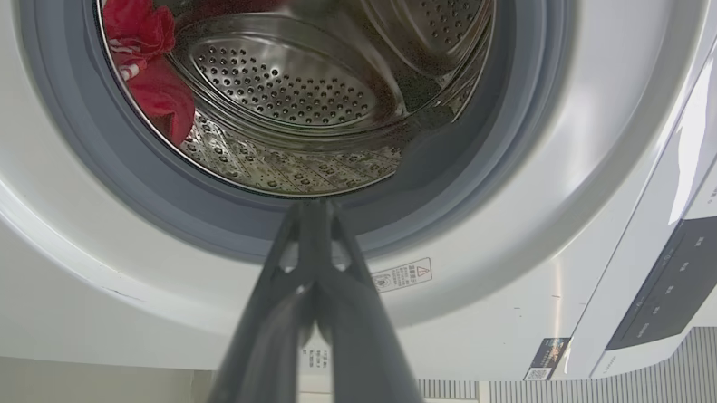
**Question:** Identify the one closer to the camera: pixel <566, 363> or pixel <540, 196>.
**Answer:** pixel <540, 196>

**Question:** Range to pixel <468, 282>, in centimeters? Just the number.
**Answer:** 38.8

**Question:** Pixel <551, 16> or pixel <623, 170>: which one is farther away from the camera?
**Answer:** pixel <623, 170>

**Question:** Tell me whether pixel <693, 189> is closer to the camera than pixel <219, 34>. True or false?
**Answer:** True.

